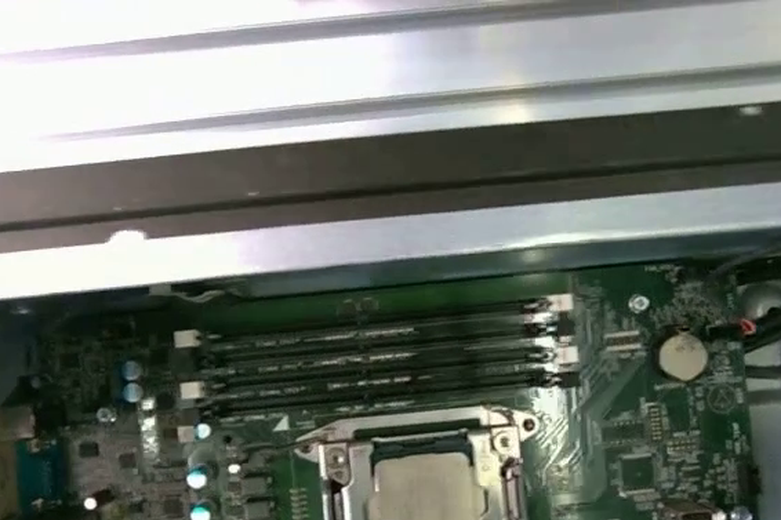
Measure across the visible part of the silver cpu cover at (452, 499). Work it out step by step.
Real span ≈ 8.2 cm
Edges: (325, 512), (524, 493)
Span in pixels = sqrt((524 - 325)^2 + (512 - 493)^2) = 200 px
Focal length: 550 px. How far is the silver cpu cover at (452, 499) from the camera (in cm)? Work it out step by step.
Depth = focal length * real span / span in pixels = 550 * 8.2 / 200 = 22.6 cm
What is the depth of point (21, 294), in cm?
8.1
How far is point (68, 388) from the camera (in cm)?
22.8
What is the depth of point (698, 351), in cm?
22.5
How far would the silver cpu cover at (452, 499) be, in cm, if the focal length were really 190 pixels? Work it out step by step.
Depth = focal length * real span / span in pixels = 190 * 8.2 / 200 = 7.8 cm
